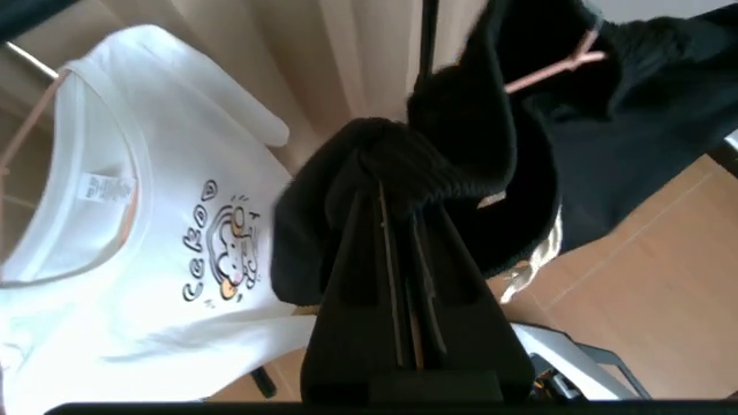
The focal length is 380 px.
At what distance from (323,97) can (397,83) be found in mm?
231

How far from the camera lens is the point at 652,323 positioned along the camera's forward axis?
4.018ft

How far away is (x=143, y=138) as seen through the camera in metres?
0.402

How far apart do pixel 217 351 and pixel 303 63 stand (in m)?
0.572

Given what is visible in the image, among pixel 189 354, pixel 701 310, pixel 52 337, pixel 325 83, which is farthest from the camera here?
pixel 701 310

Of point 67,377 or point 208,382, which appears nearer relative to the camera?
point 67,377

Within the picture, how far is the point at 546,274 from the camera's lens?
4.287ft

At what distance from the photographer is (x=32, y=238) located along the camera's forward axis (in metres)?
0.300

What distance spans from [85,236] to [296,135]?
658 millimetres

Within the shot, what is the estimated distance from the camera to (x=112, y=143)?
365mm

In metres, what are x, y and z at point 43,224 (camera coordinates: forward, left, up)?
(0.307, 0.266, -0.013)

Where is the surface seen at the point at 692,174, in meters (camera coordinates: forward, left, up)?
(1.358, -1.192, 0.123)

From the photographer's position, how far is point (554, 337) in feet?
3.222

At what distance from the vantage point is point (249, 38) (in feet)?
2.145

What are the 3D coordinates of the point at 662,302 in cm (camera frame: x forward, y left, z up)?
(124.1, -99.1, -31.6)

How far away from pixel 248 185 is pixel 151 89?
0.254 m

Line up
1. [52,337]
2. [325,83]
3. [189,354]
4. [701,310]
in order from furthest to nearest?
[701,310] > [325,83] > [189,354] > [52,337]

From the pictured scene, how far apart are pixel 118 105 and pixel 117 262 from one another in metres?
0.157

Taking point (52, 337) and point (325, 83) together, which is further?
point (325, 83)

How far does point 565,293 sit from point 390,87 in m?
0.922

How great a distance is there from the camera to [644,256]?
1296 mm

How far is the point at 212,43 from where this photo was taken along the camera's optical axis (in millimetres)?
588
